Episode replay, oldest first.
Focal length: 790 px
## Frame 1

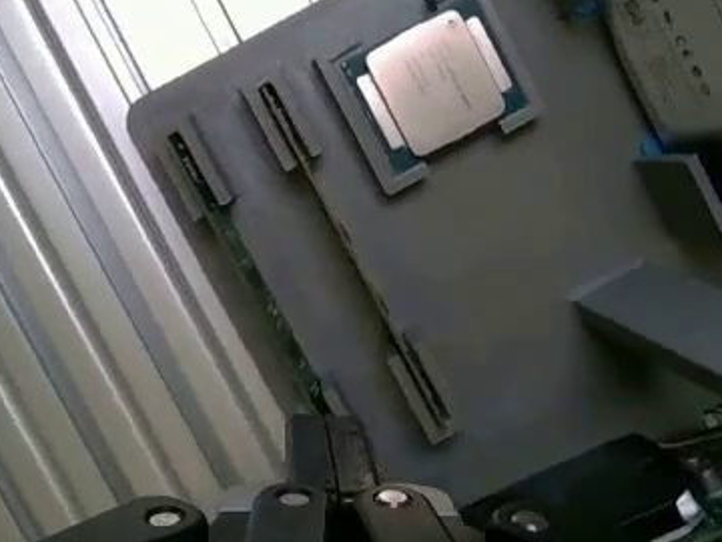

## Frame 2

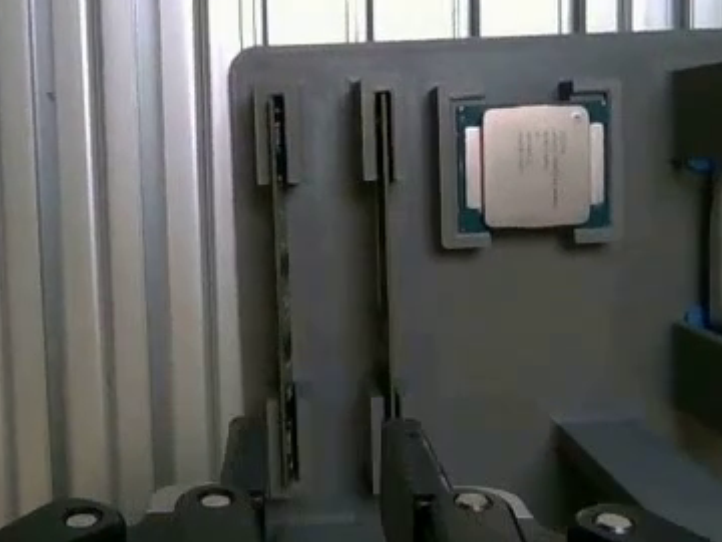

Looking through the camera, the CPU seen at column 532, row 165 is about 0.283 meters away.
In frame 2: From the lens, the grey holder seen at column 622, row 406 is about 0.314 meters away.
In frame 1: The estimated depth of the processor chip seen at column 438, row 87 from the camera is 0.281 meters.
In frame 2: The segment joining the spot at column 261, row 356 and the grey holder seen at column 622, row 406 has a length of 0.137 meters.
